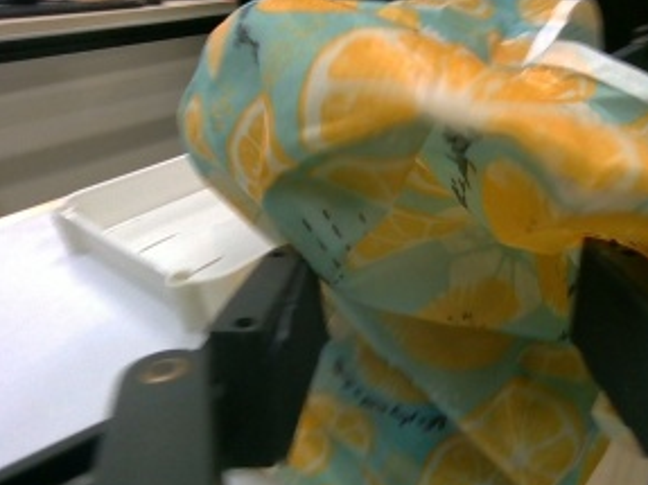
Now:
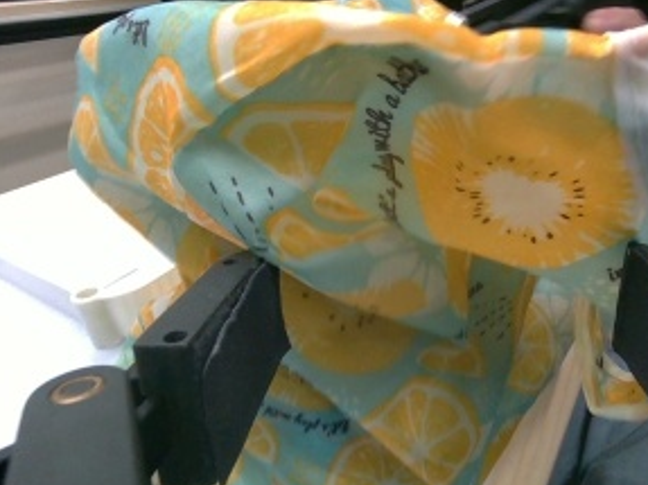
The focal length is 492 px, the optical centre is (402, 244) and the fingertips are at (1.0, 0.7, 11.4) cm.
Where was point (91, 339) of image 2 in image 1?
[181, 322]
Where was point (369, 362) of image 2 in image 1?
[470, 359]
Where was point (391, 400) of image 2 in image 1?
[492, 401]
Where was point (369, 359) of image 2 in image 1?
[470, 357]
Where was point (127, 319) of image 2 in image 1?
[215, 304]
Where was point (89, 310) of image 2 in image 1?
[181, 294]
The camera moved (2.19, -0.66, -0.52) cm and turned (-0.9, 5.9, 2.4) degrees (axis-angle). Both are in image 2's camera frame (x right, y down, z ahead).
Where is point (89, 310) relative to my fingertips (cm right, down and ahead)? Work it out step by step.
Match in image 1: (181, 294)
Lens distortion: small, but the shift is too small to rely on once the turn is undone
Depth ≈ 27.8 cm
Right of the camera ≈ -17.9 cm
Down from the camera ≈ 3.8 cm
From the fingertips = (right, down, depth) - fingertips = (-17.9, 3.8, 27.8) - (1.0, 0.7, 11.4) = (-18.9, 3.1, 16.4) cm
Between the fingers? no
